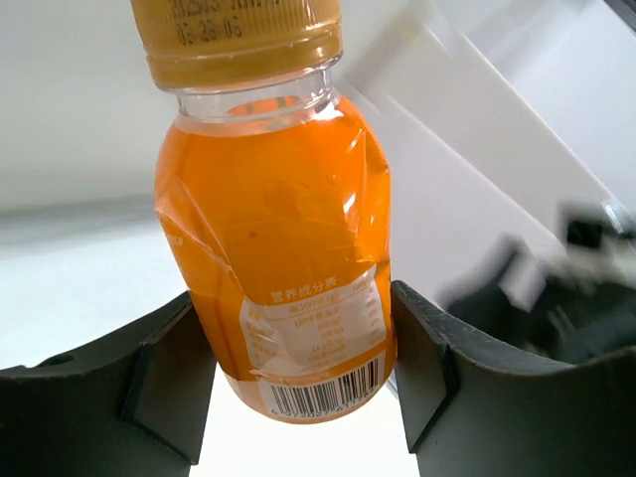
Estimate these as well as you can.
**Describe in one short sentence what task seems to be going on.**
The gripper seems to be picking up or moving an orange bottle.

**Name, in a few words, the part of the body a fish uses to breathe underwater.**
Its gills.

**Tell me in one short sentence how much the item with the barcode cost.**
I can't tell its price from the photo.

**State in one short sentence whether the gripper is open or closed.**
The gripper is partly closed, with its fingers against the sides of an object.

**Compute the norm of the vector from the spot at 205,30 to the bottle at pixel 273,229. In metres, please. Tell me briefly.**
That's roughly 0.038 metres.

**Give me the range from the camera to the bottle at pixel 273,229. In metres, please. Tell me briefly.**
Estimated at 0.079 metres.

